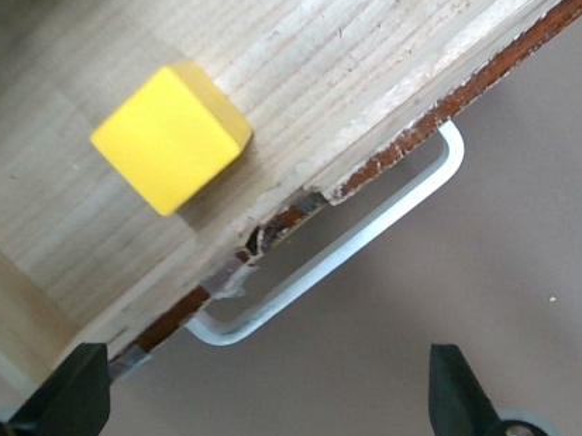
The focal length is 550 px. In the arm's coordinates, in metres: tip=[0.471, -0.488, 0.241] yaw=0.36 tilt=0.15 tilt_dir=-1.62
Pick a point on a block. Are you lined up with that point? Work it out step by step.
Block: at (171, 138)
Spot straight below the gripper: (312, 164)
Offset right in the image ~ -0.052 m
Offset up in the image ~ 0.053 m
Image right, in the arm's axes = (cos(yaw), sin(yaw)) = (cos(0.36), sin(0.36)) = (0.936, 0.352)
Image up, in the arm's axes = (-sin(yaw), cos(yaw)) = (-0.352, 0.936)
Move = offset right * image right + offset up * image up = -0.052 * (0.936, 0.352) + 0.053 * (-0.352, 0.936) = (-0.067, 0.031) m
New position = tip + move = (0.471, -0.488) + (-0.067, 0.031) = (0.404, -0.457) m
Distance to move = sqrt((-0.067)**2 + 0.031**2) = 0.074 m
Lined up (within 0.02 m)? 0.074 >= 0.02, so no
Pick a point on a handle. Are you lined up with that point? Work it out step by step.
Handle: at (344, 246)
Spot straight below the gripper: (312, 164)
Offset right in the image ~ 0.023 m
Offset up in the image ~ -0.007 m
Image right, in the arm's axes = (cos(yaw), sin(yaw)) = (cos(0.36), sin(0.36)) = (0.936, 0.352)
Image up, in the arm's axes = (-sin(yaw), cos(yaw)) = (-0.352, 0.936)
Move = offset right * image right + offset up * image up = 0.023 * (0.936, 0.352) + (-0.007) * (-0.352, 0.936) = (0.024, 0.002) m
New position = tip + move = (0.471, -0.488) + (0.024, 0.002) = (0.495, -0.486) m
Distance to move = sqrt(0.024**2 + 0.002**2) = 0.024 m
Lined up (within 0.02 m)? 0.024 >= 0.02, so no
